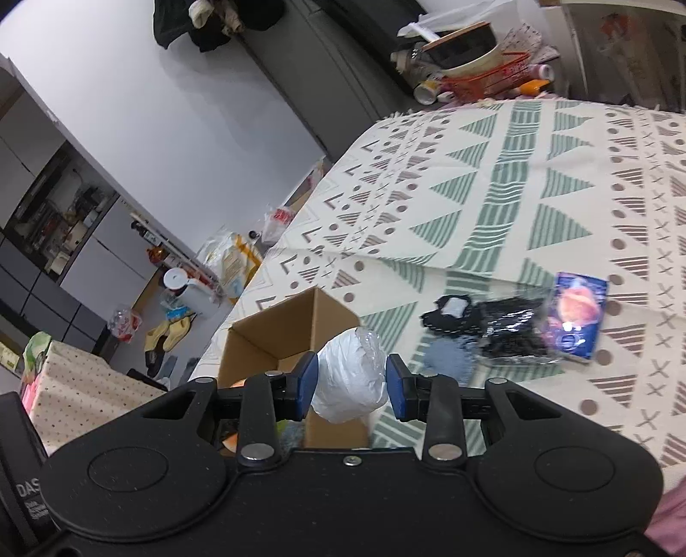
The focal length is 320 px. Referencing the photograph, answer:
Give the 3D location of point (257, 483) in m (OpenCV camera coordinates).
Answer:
(-0.017, 0.036, 0.047)

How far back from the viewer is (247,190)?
1442 millimetres

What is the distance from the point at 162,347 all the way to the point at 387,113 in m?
1.67

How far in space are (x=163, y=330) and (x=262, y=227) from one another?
2.873ft

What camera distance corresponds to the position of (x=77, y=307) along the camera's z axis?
2035mm

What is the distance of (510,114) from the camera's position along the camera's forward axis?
0.46 meters

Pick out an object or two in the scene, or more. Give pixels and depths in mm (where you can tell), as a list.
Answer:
- blue packet (577,317): 219 mm
- clear bag (506,330)

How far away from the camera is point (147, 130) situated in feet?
3.40

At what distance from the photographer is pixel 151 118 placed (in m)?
1.03

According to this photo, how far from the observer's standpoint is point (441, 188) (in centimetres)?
45.5

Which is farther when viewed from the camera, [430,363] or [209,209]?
[209,209]

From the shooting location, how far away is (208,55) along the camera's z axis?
1111mm

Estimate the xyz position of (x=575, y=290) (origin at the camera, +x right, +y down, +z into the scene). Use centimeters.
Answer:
(19.2, 0.7, 22.7)

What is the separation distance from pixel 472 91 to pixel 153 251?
221.1 centimetres

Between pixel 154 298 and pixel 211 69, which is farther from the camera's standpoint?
pixel 154 298

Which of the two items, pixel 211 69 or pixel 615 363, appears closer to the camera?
pixel 615 363

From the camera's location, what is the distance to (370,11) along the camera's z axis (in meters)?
0.56

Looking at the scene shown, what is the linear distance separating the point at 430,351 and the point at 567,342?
0.13 metres
